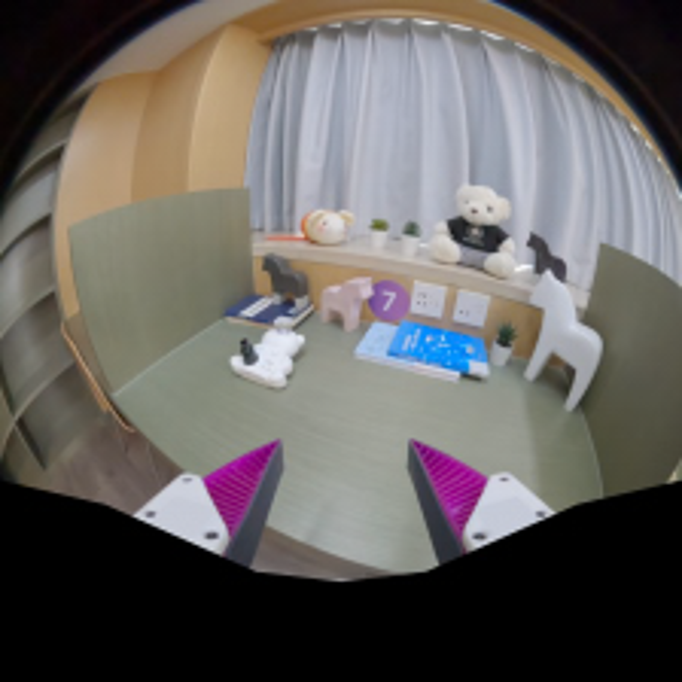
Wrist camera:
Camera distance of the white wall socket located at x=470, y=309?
0.628 m
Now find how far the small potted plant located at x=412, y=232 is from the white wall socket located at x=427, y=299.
0.201 m
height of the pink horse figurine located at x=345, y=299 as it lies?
0.146 m
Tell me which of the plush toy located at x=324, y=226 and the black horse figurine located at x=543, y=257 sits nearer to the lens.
The black horse figurine
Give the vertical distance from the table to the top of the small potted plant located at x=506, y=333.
0.099 m
